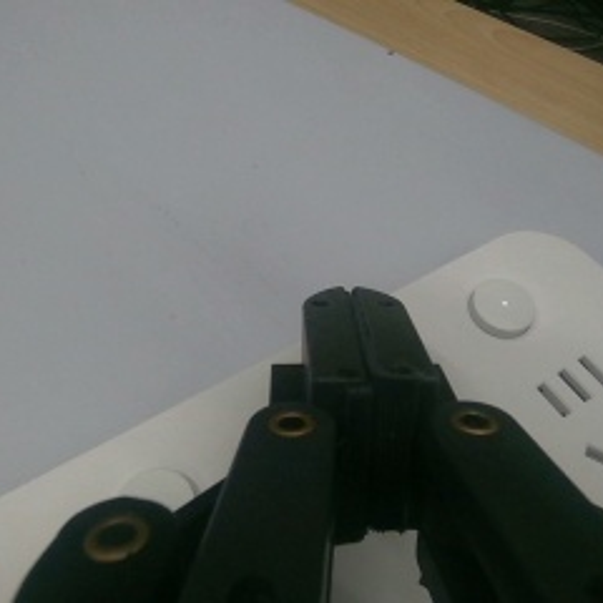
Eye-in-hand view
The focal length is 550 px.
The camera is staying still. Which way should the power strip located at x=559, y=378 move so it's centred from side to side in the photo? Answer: Left.
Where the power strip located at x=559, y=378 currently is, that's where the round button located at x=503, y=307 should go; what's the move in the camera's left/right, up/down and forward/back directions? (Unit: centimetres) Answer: Right: 0.9 cm, then down: 1.5 cm, then back: 0.7 cm.
